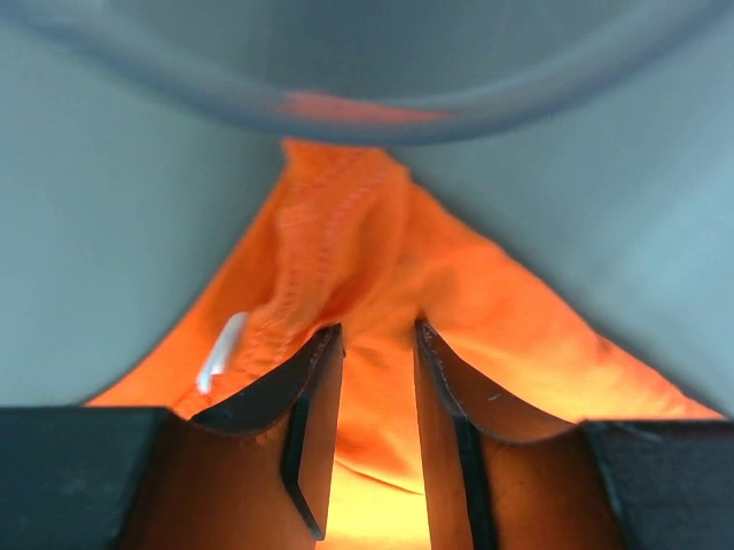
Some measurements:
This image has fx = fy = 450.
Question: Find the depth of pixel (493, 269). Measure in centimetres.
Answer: That's 14.6 cm.

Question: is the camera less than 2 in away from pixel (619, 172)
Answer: no

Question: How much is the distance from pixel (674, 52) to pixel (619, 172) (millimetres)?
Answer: Just about 34 mm.

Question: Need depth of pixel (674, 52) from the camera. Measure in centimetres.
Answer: It's roughly 12.2 cm from the lens.

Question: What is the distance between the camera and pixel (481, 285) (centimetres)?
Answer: About 14.8 cm.

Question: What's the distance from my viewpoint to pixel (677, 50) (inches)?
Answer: Estimated at 4.8 in.

